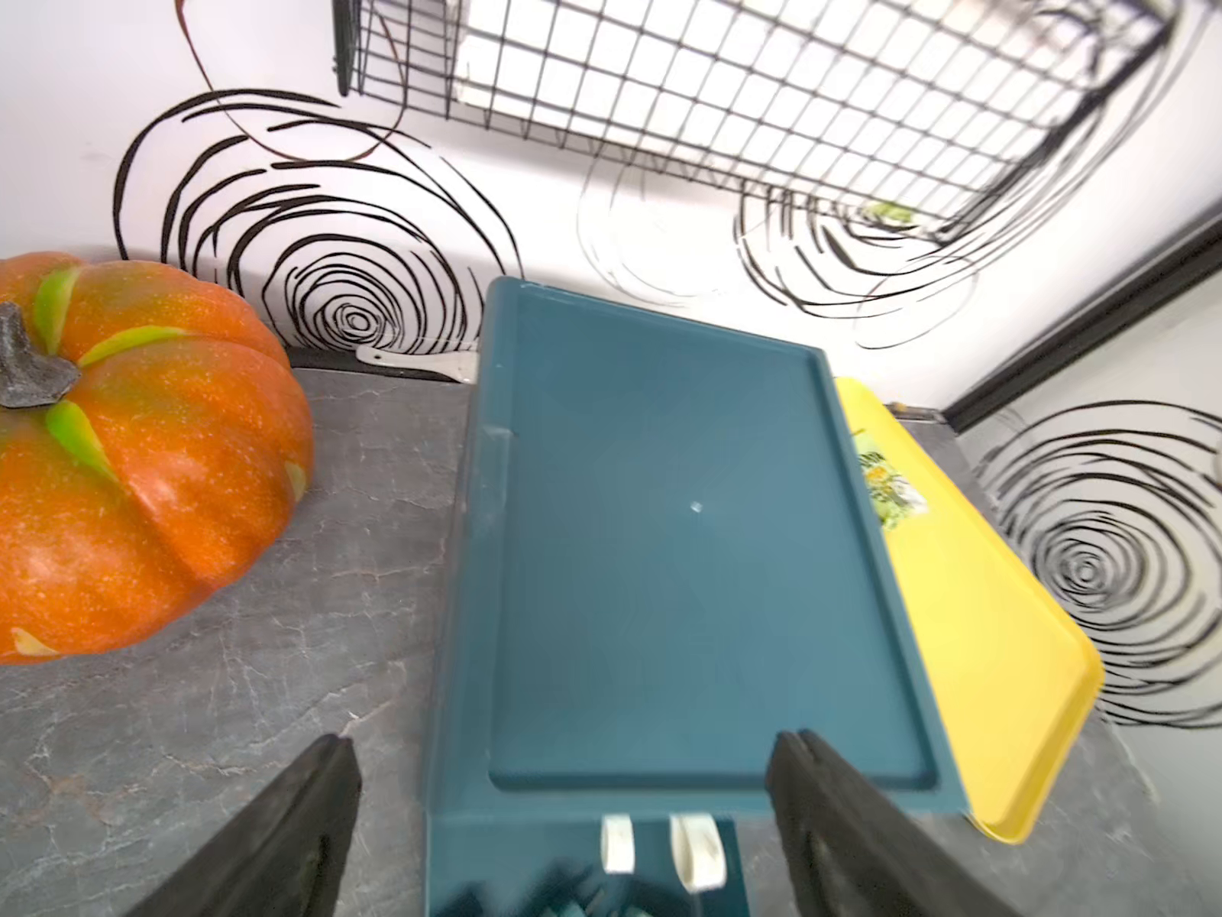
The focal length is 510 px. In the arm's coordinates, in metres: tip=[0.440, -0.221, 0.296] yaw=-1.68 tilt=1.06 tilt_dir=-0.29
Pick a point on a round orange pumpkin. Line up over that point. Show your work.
Round orange pumpkin: pixel (76, 428)
Going straight down, the gripper lands at: (496, 774)
Error right in the image ~ -0.194 m
Error up in the image ~ 0.137 m
Image right, in the arm's axes = (cos(yaw), sin(yaw)) = (cos(-1.68), sin(-1.68)) = (-0.109, -0.994)
Image up, in the arm's axes = (-sin(yaw), cos(yaw)) = (0.994, -0.109)
Move = error right * image right + error up * image up = -0.194 * (-0.109, -0.994) + 0.137 * (0.994, -0.109) = (0.157, 0.178) m
New position = tip + move = (0.440, -0.221) + (0.157, 0.178) = (0.597, -0.043) m
Length of the move = sqrt(0.157**2 + 0.178**2) = 0.237 m
Lined up before moving (within 0.02 m)? 0.237 >= 0.02, so no
